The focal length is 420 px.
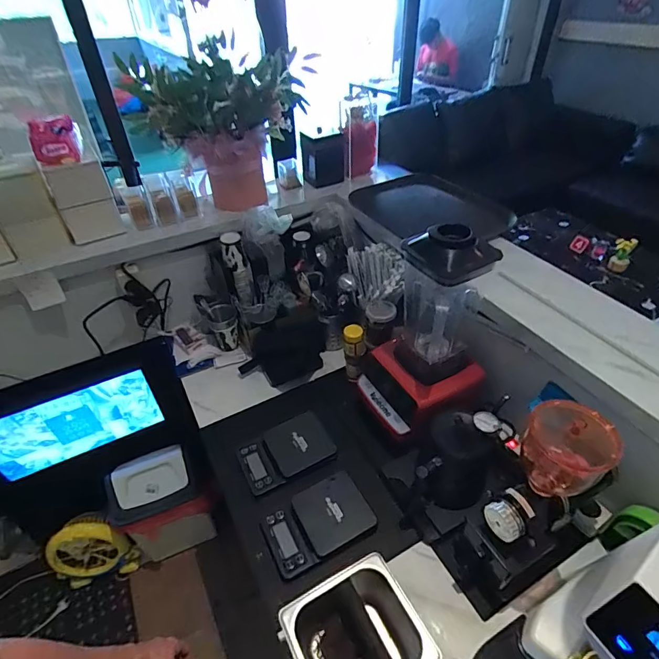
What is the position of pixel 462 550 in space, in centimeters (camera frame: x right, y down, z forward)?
(23.5, 39.2, 73.7)

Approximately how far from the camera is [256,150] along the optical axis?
40.41 inches

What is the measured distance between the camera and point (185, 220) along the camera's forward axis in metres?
1.055

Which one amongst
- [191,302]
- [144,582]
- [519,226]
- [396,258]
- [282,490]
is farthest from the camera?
[519,226]

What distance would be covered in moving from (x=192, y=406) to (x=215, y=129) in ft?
2.348

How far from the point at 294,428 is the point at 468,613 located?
456 millimetres

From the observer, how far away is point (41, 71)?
2.024m

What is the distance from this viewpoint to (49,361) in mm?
1063

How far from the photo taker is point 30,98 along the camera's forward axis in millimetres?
2015

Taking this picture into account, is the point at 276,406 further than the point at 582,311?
Yes

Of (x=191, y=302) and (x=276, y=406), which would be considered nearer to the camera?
(x=276, y=406)

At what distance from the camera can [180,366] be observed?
109.8 centimetres

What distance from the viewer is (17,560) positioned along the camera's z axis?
1464 mm

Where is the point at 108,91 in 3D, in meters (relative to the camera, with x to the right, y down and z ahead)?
(-1.225, -1.318, 2.308)

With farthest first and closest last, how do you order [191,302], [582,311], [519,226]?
1. [519,226]
2. [191,302]
3. [582,311]

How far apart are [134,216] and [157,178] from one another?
11.8 centimetres

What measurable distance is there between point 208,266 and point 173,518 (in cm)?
78.0

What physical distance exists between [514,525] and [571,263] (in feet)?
6.002

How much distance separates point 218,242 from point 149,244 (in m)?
0.167

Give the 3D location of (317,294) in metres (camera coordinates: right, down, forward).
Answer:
(-0.032, -0.091, 1.088)

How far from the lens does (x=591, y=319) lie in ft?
2.417

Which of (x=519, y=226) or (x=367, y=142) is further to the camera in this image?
(x=519, y=226)

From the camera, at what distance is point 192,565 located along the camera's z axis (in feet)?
4.739
